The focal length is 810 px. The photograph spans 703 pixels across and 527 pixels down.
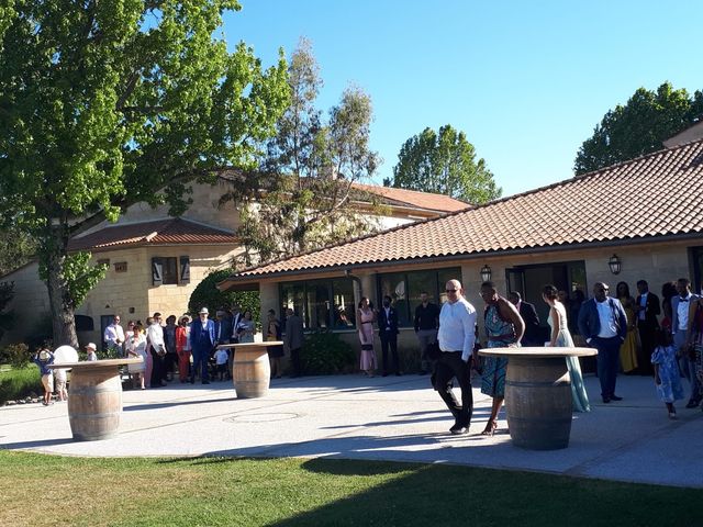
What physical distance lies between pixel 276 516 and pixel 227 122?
2122cm

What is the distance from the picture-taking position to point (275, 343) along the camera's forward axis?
15.7m

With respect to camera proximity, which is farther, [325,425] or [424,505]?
[325,425]

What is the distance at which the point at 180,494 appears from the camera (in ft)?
24.1

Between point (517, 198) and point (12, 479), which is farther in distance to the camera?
point (517, 198)

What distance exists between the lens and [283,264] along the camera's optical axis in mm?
23328

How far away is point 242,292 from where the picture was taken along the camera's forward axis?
1174 inches

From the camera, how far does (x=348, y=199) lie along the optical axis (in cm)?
3647

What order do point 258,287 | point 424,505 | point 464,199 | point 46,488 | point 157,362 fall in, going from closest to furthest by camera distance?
1. point 424,505
2. point 46,488
3. point 157,362
4. point 258,287
5. point 464,199

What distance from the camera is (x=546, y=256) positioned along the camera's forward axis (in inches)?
728

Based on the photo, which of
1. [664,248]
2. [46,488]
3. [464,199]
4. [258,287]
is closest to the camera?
[46,488]

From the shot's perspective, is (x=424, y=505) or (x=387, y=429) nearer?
(x=424, y=505)

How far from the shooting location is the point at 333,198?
35750mm

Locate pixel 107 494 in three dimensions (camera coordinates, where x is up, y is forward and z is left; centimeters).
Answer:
(-217, 763, 229)

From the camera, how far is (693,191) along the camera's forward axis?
19.0 metres

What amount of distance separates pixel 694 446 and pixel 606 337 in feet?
11.3

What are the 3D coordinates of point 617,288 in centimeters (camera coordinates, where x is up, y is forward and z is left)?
(-49, 1606, -526)

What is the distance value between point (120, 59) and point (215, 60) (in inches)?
118

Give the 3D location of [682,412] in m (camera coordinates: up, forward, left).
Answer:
(-1.89, 10.35, -4.21)

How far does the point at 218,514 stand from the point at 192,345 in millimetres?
14488

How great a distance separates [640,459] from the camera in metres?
7.60

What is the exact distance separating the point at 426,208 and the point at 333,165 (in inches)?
456

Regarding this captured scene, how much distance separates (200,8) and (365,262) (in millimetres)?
10932
